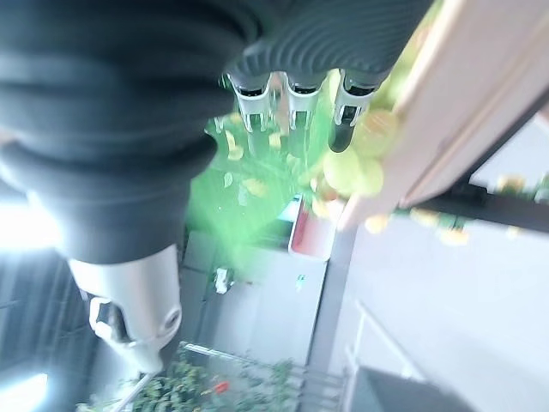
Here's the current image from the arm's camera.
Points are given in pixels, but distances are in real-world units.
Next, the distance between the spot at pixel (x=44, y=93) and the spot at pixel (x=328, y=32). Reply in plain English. That's roughly 11.4 cm.
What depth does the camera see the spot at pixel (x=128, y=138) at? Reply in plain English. Roughly 9.9 cm from the viewpoint.
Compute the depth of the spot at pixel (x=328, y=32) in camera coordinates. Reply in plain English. Around 12.2 cm.
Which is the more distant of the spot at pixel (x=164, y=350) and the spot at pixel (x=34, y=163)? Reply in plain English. Probably the spot at pixel (x=164, y=350).
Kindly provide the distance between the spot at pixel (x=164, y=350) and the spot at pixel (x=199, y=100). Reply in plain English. I get 22.0 cm.
